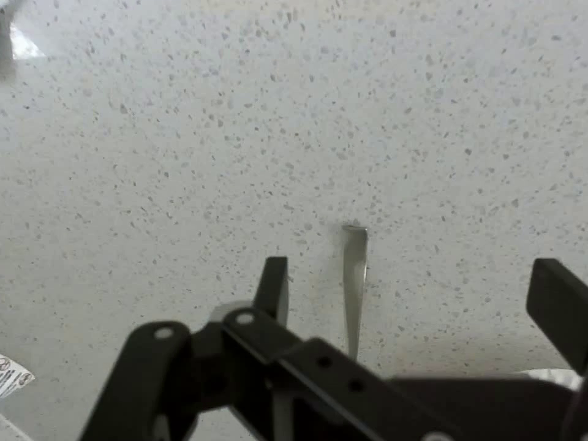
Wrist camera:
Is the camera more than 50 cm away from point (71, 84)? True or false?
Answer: false
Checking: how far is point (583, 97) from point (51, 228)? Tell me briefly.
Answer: Roughly 36.6 cm in a straight line.
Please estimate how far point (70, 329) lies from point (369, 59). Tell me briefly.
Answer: Roughly 33.6 cm in a straight line.
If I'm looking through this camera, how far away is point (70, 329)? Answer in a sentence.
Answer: It's roughly 40.1 cm from the lens.
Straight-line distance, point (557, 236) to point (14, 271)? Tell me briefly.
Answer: Just about 41.0 cm.
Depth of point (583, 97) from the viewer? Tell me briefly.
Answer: Roughly 21.6 cm.
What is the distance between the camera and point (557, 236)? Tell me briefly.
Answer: 24.8 cm, roughly.
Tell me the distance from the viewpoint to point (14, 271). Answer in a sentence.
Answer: I'd estimate 39.1 cm.
